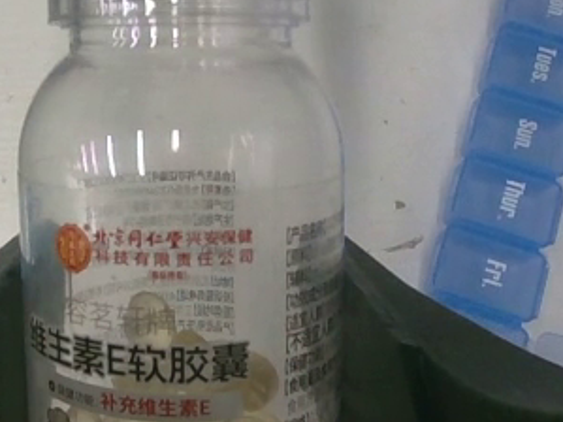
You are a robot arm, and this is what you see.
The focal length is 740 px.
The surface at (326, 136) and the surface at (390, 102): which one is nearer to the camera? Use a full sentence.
In the comparison between the surface at (326, 136) and the surface at (390, 102), the closer to the camera is the surface at (326, 136).
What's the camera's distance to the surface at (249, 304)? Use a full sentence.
Looking through the camera, the surface at (249, 304) is about 97 millimeters away.
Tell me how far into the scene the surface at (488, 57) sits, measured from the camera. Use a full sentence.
The distance between the lens and the surface at (488, 57) is 301 millimeters.
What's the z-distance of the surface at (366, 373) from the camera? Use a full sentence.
The surface at (366, 373) appears at a camera distance of 107 millimeters.
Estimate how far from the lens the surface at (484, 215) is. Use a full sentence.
The surface at (484, 215) appears at a camera distance of 284 millimeters.
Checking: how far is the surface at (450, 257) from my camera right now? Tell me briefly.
The surface at (450, 257) is at a depth of 281 millimeters.
